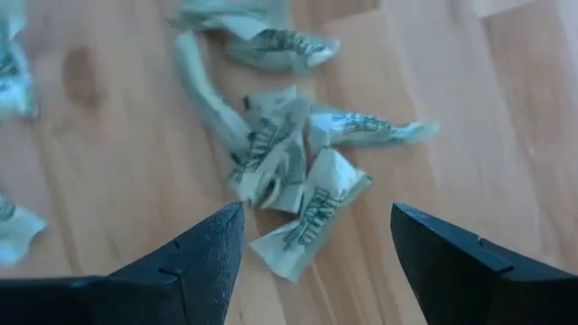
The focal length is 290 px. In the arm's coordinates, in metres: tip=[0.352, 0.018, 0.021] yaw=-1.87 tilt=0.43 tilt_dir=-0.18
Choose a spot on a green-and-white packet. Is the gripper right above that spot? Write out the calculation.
Green-and-white packet: at (287, 247)
Going straight down, the gripper lands at: (317, 208)
Gap right in the image ≈ -0.013 m
Gap up in the image ≈ -0.018 m
Image right, in the arm's axes = (cos(yaw), sin(yaw)) = (cos(-1.87), sin(-1.87)) = (-0.295, -0.956)
Image up, in the arm's axes = (-sin(yaw), cos(yaw)) = (0.956, -0.295)
Move = gap right × image right + gap up × image up = -0.013 × (-0.295, -0.956) + (-0.018) × (0.956, -0.295) = (-0.013, 0.018) m
Goal = tip + move = (0.352, 0.018) + (-0.013, 0.018) = (0.339, 0.036) m
Length of the move = √((-0.013)² + 0.018²) = 0.022 m
Lined up (within 0.02 m)? 0.022 ≥ 0.02, so no
